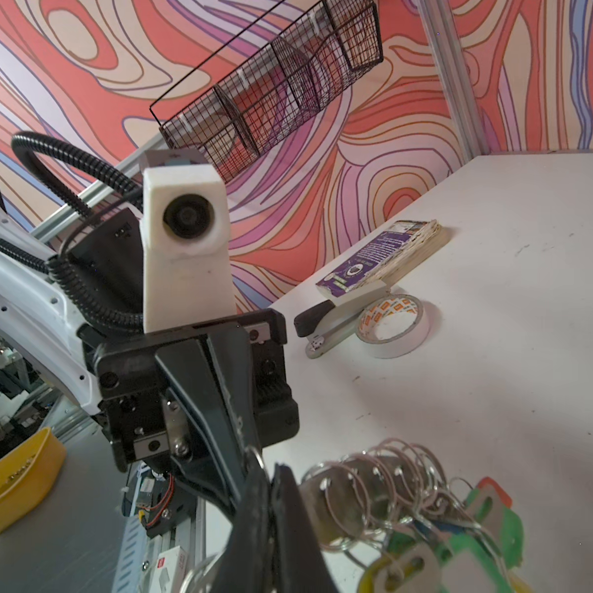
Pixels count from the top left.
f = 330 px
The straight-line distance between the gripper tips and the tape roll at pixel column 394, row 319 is 0.390 m.
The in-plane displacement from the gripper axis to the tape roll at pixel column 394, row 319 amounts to 0.178 m to the right and 0.140 m down.
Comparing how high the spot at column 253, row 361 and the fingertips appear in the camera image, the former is higher.
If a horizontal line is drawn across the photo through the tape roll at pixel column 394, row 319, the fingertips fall below it.
